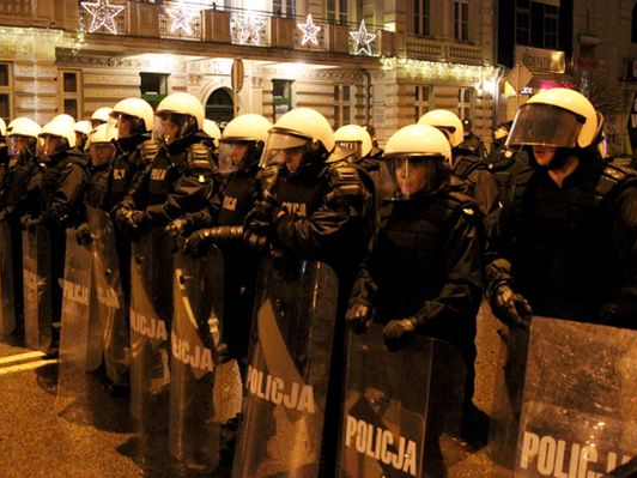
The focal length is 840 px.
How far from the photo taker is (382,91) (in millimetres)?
27612

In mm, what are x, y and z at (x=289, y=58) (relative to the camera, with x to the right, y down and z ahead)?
(-825, -5081, 23565)

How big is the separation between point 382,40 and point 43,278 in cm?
2184

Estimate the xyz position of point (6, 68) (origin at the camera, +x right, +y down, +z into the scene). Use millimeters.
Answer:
(-7115, -3879, 18959)

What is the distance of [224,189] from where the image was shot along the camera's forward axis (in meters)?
5.06

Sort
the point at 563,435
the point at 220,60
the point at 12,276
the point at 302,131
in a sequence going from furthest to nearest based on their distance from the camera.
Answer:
the point at 220,60
the point at 12,276
the point at 302,131
the point at 563,435

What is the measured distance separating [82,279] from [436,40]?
81.8 ft

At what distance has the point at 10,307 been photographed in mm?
7070

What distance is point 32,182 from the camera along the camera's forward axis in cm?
720

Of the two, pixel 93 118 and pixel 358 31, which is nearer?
pixel 93 118

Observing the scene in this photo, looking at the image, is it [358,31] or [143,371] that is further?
[358,31]

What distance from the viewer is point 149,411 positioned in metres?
4.94

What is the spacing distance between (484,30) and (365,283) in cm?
2894

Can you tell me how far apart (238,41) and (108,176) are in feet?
55.2

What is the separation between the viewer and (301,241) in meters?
3.92

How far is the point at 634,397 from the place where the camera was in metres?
2.79

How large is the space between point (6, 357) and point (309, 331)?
4036 millimetres

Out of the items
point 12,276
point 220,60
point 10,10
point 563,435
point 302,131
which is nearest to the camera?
point 563,435

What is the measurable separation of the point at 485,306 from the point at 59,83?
550 inches

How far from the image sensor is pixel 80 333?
19.1 feet

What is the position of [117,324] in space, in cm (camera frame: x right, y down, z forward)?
(-131, 55, 544)

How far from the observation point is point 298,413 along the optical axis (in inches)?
139

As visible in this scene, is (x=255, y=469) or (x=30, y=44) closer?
(x=255, y=469)
